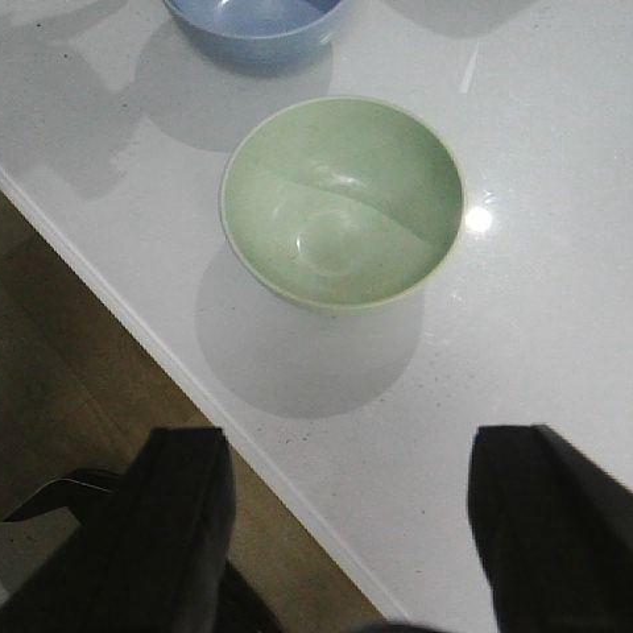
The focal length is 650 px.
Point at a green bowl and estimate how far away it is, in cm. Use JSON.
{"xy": [342, 191], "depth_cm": 39.9}
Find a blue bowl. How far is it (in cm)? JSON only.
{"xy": [253, 40], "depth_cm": 39.5}
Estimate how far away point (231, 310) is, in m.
0.386
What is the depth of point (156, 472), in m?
0.098
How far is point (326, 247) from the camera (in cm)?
39.1
